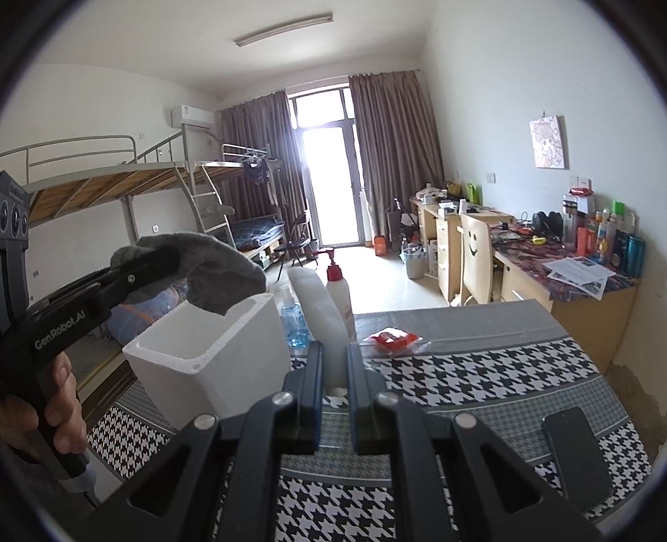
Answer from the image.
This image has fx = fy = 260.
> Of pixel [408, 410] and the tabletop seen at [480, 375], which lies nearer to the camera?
pixel [408, 410]
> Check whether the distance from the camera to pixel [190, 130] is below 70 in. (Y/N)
N
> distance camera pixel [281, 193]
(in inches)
about 144.2 in
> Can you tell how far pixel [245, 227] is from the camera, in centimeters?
about 355.4 cm
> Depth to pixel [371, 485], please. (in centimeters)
about 21.7 cm
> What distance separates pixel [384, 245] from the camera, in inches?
about 134.6 in
